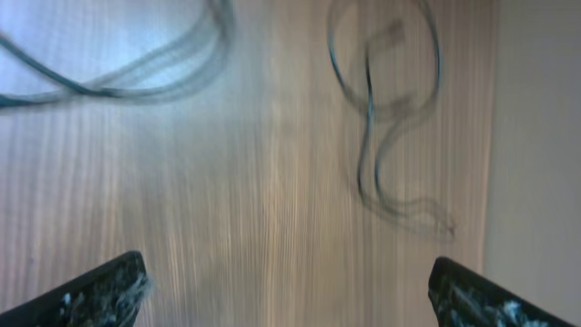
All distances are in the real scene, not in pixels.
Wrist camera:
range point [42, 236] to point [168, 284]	10 cm
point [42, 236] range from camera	21 cm
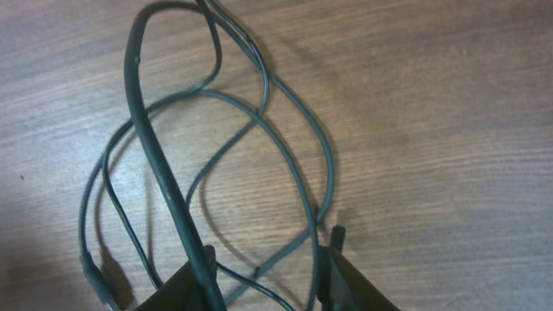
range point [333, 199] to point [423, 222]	5 cm
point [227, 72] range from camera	20 cm
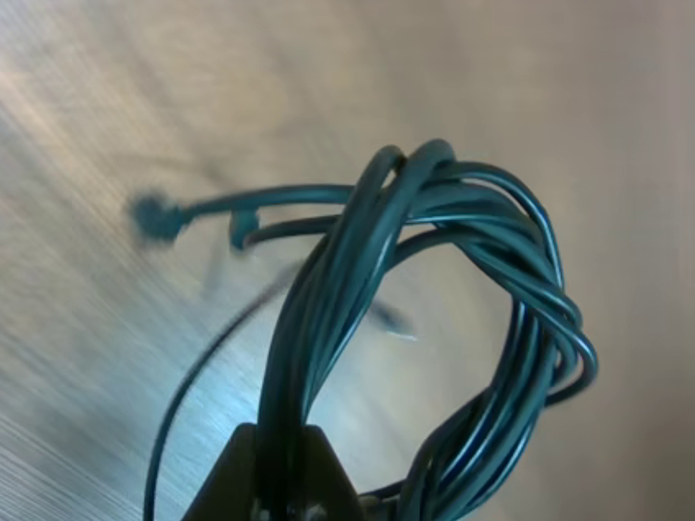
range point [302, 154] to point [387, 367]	15 cm
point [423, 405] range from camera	36 cm
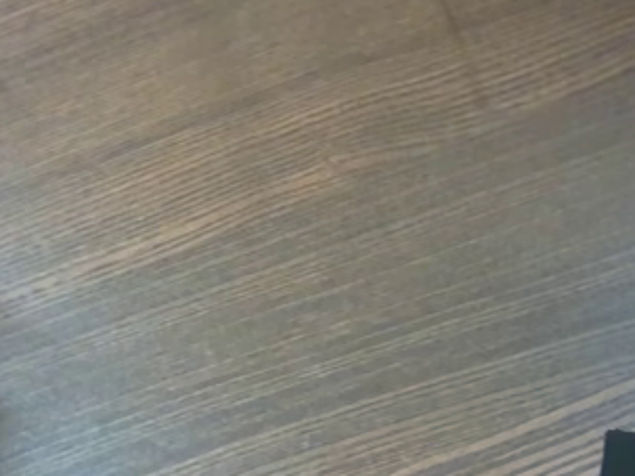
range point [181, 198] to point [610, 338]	19 cm
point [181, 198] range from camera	30 cm
